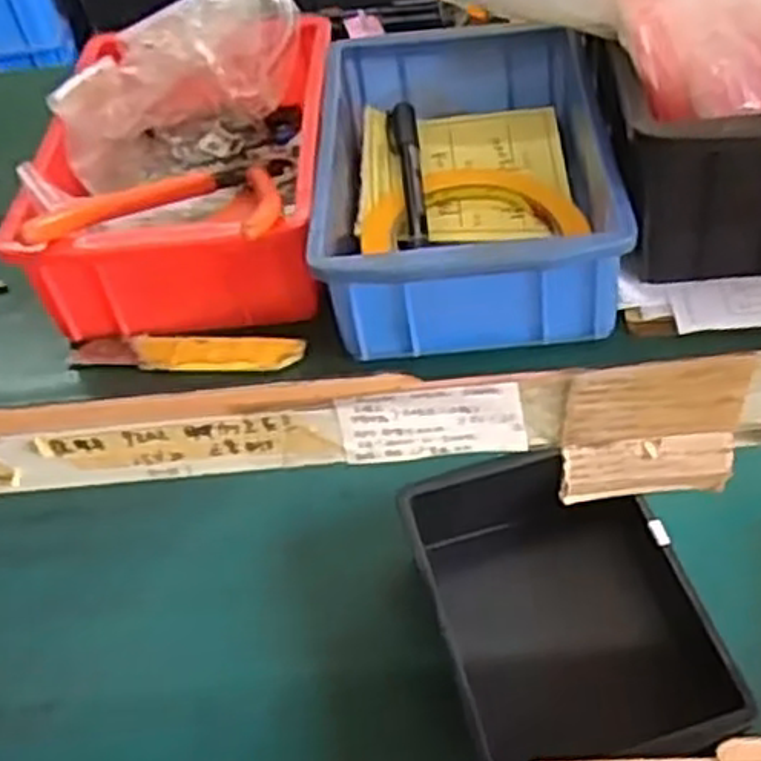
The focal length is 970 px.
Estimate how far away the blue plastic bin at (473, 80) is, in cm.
46.3
